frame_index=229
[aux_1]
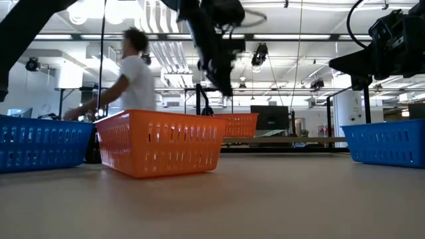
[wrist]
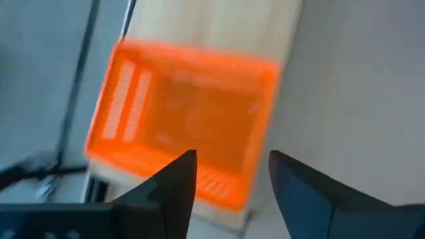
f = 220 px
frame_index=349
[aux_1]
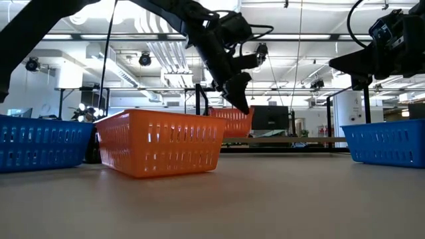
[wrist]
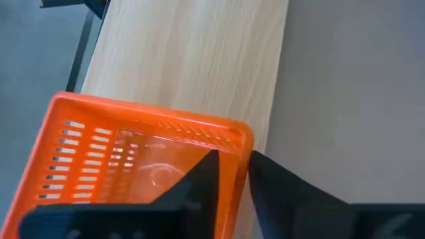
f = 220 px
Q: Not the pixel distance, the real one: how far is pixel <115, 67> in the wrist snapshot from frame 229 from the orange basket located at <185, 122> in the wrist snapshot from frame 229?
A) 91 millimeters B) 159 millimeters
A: A)
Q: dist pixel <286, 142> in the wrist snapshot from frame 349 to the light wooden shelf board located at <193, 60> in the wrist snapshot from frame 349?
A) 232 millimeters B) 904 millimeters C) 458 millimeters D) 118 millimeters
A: D)
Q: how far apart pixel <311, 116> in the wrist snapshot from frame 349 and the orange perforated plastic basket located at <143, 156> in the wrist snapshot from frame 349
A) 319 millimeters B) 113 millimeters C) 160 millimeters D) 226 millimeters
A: C)
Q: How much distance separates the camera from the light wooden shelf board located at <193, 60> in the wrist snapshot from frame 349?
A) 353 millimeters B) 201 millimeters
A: B)
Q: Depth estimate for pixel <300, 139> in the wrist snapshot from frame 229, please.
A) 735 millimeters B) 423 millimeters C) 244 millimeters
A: C)
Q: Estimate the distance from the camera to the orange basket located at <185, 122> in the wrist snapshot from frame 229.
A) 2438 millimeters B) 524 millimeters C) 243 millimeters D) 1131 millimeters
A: C)
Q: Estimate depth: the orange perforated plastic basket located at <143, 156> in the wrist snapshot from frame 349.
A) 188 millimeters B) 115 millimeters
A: A)
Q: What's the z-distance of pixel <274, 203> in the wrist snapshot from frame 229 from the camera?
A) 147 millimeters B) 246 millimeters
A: B)
